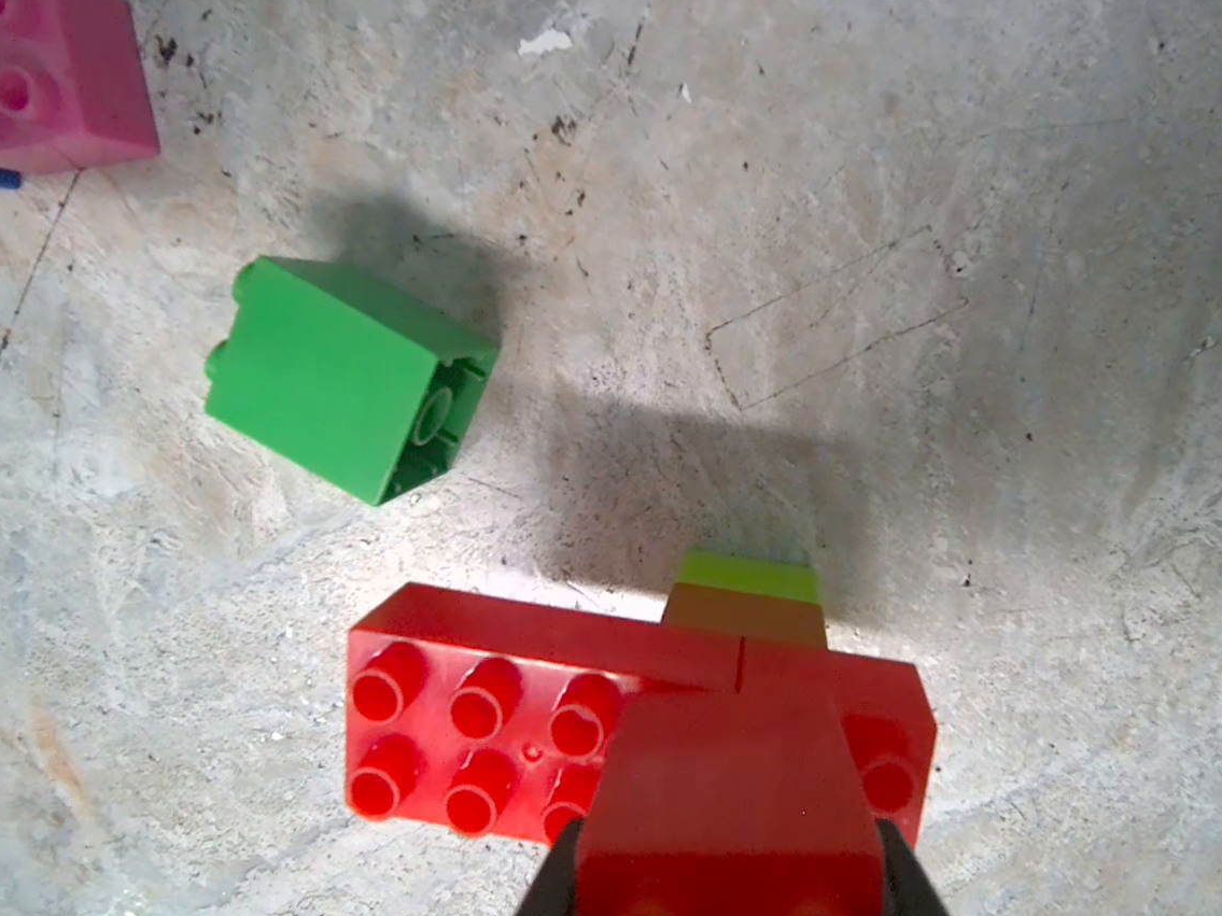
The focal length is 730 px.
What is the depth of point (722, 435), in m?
0.167
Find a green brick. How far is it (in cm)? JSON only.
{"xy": [333, 368], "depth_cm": 13.6}
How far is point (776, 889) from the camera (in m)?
0.072
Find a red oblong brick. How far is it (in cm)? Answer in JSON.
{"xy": [477, 738], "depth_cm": 11.7}
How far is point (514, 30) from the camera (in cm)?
15.6
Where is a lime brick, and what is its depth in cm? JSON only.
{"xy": [753, 573], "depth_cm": 16.5}
